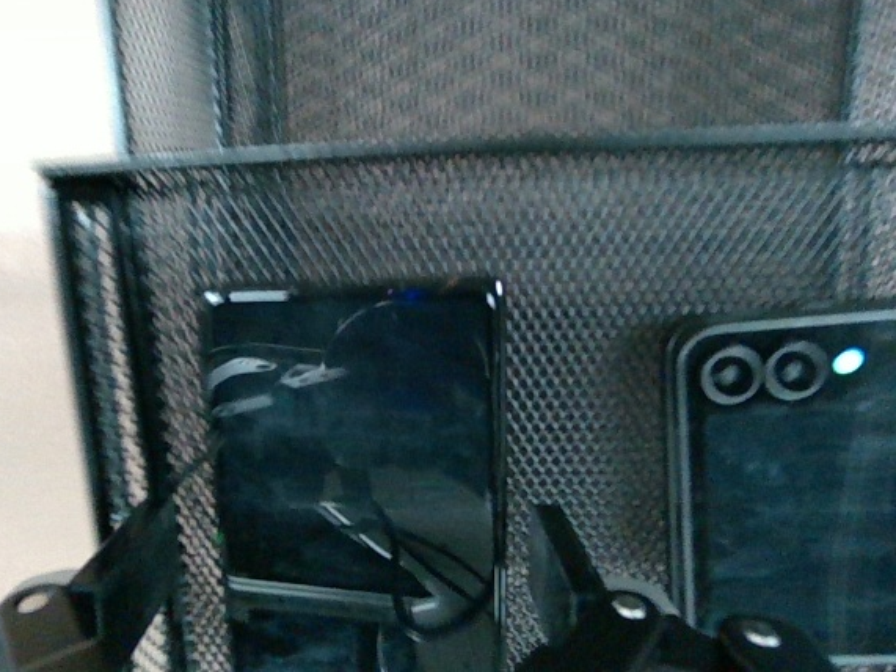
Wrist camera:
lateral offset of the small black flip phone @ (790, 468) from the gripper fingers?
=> right: 99mm
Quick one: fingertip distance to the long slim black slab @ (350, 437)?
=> 26mm
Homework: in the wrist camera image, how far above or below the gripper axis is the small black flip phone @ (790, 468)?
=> up: 24mm
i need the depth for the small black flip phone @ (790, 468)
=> 135mm
